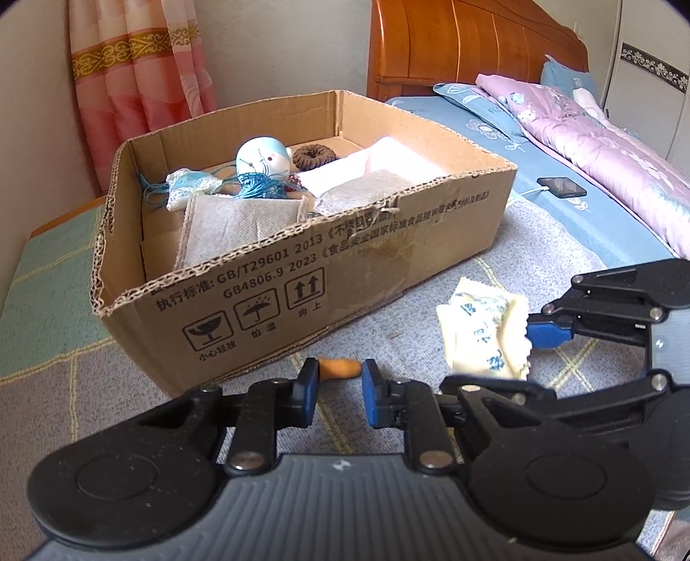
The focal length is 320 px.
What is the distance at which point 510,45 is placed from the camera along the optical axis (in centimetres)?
100.2

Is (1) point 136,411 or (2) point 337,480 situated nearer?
(2) point 337,480

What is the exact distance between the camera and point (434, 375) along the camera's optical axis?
16.7cm

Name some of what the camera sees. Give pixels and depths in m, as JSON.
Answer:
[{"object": "grey woven blanket", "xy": [539, 242], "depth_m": 0.246}, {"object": "bed", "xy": [574, 173], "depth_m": 0.668}, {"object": "cardboard box", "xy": [302, 276], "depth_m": 0.139}]

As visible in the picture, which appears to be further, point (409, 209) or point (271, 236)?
point (409, 209)

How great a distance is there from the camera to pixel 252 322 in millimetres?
141

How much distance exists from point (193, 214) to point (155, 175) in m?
0.142

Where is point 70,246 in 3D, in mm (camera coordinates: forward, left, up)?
(233, 269, 42)

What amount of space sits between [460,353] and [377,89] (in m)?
1.113

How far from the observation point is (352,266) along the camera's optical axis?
15.3cm

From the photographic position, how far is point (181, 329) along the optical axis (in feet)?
0.388

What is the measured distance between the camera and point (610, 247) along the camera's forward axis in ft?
1.512

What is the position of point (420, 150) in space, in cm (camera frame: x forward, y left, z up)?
(25.8, -6.9, 12.2)

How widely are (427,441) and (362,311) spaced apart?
0.125 meters

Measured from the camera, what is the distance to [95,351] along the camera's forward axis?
163 mm

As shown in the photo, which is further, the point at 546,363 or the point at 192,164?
the point at 192,164

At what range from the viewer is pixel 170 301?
0.350 ft
